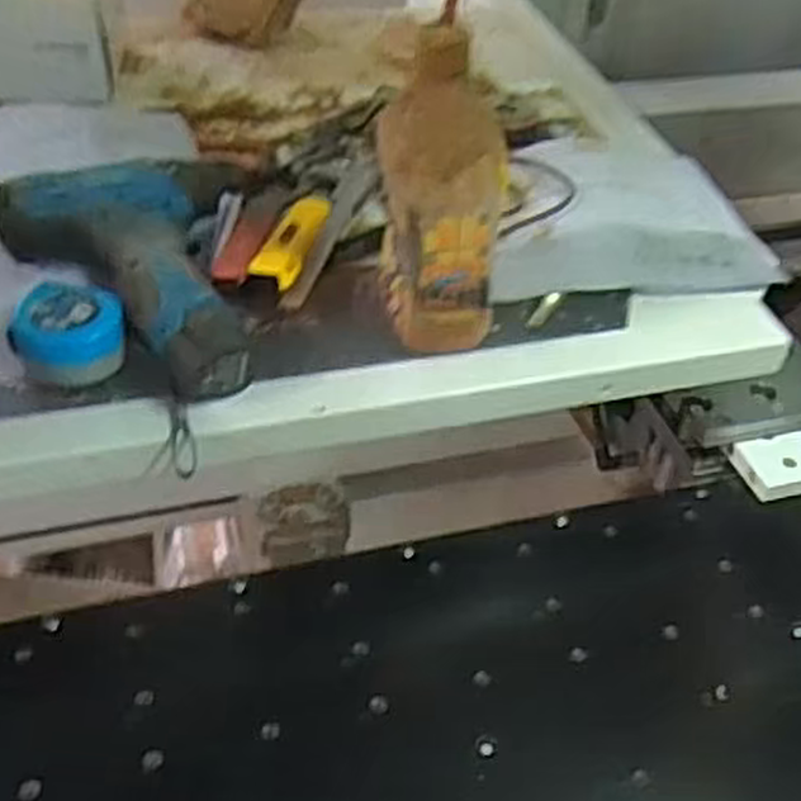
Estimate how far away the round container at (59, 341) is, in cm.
61.7
